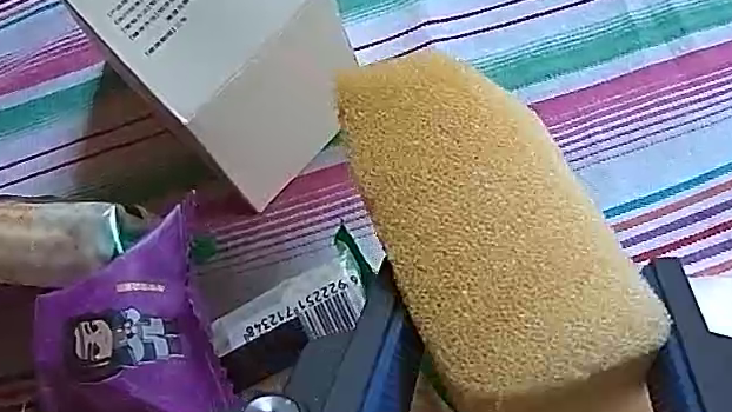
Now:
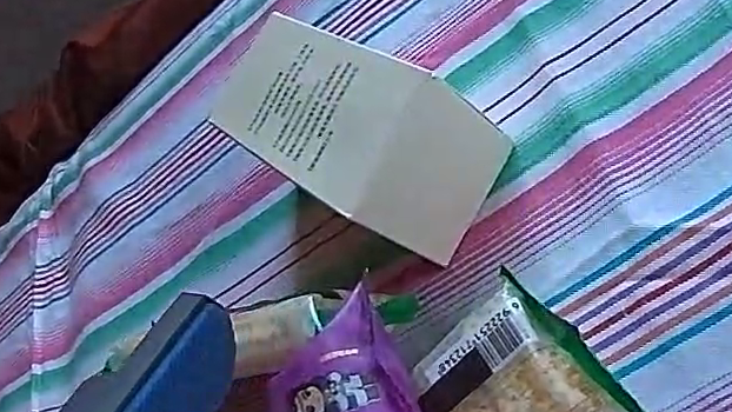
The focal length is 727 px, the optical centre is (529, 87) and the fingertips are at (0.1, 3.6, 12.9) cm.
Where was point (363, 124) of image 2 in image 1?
[228, 20]
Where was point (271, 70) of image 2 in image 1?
out of view
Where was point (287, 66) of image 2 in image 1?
out of view
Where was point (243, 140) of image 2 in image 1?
[72, 0]
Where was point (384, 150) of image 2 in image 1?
[250, 53]
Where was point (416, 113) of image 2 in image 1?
[295, 26]
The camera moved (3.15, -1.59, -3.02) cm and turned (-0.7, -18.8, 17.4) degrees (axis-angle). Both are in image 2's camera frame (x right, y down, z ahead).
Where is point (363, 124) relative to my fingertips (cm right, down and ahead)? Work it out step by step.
Match in image 1: (228, 20)
Lens distortion: too large to triangulate
Estimated depth ≈ 21.8 cm
Right of the camera = (x − centre x) × depth ÷ focal length = (363 − 529) × 21.8 ÷ 727 = -5.0 cm
Down from the camera = (y − centre y) × depth ÷ focal length = (124 − 87) × 21.8 ÷ 727 = 1.1 cm
Offset = (right, down, depth) − fingertips = (-5.0, 1.1, 21.8) − (0.1, 3.6, 12.9) = (-5.1, -2.5, 8.9) cm
If I closed now, would that point be between the fingertips? no
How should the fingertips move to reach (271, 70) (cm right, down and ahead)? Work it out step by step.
Match in image 1: out of view, so can't triangulate
Estimated depth ≈ 25.5 cm
Right of the camera ≈ -9.5 cm
Down from the camera ≈ -0.6 cm
Offset = (right, down, depth) − fingertips = (-9.5, -0.6, 25.5) − (0.1, 3.6, 12.9) = (-9.6, -4.2, 12.6) cm
If I closed now, would that point be between the fingertips? no
